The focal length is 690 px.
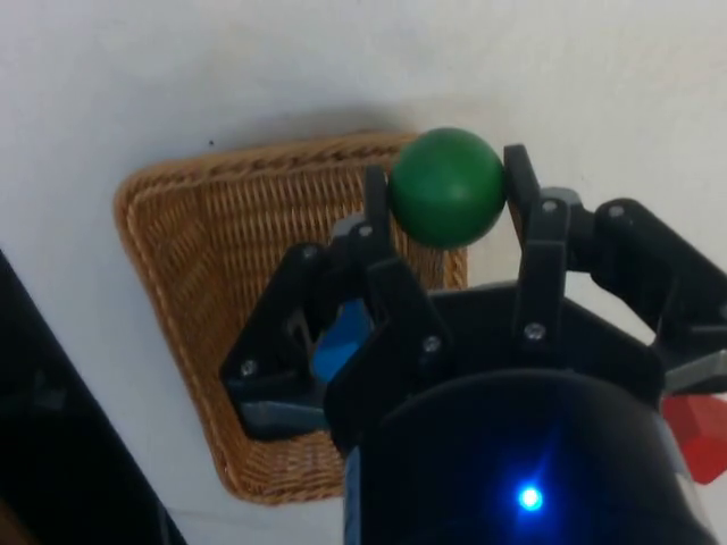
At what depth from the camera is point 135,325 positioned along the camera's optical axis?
20.36 inches

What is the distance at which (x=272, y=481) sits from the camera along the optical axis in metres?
0.539

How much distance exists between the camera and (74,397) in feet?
5.503

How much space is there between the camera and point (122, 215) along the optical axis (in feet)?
1.244

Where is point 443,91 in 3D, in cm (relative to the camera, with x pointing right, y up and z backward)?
(4.5, 11.1, -39.9)

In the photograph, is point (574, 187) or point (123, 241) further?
point (574, 187)

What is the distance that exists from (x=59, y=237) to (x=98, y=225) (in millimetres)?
31

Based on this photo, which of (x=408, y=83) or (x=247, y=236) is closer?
(x=408, y=83)

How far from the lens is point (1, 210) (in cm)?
46.1

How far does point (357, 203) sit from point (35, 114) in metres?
0.200

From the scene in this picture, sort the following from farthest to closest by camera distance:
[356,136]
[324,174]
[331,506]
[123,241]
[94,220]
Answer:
[331,506]
[94,220]
[324,174]
[123,241]
[356,136]

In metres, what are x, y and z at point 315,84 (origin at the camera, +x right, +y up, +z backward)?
(-0.029, 0.115, -0.400)

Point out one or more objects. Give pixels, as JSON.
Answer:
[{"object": "ball", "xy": [445, 187]}]

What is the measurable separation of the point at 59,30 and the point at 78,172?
89 millimetres

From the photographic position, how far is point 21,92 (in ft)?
1.345

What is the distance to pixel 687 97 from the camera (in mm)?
397

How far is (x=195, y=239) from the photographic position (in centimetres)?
43.6

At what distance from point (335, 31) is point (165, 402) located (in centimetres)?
33.5
